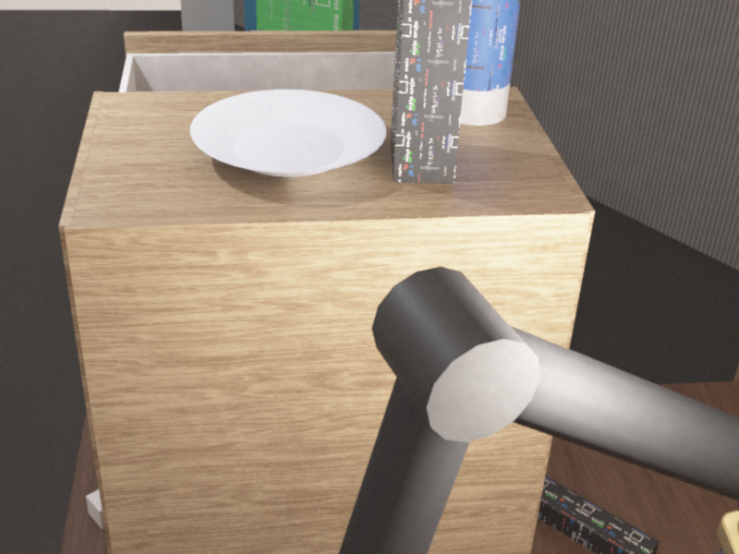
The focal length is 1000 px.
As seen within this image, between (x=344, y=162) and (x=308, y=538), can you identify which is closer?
(x=344, y=162)

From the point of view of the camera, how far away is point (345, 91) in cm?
116.4

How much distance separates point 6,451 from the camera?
2569 mm

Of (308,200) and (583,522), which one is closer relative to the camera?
(308,200)

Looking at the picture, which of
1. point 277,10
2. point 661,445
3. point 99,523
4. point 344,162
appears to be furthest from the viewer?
point 277,10

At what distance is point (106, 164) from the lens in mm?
987

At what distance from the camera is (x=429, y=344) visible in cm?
72.4

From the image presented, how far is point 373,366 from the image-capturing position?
1.012m

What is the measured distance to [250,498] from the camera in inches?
43.02

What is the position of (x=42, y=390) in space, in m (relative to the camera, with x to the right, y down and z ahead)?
(-0.907, 0.314, 2.775)

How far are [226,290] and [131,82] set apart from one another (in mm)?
486

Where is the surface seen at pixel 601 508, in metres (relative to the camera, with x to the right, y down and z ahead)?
(0.331, 0.329, 1.422)

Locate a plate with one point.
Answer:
(288, 131)

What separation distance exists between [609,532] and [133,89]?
88.6 centimetres

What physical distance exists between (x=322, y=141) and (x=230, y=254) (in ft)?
0.620

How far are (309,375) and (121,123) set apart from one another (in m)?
0.340

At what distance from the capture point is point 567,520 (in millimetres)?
1409

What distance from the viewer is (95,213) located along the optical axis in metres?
0.907
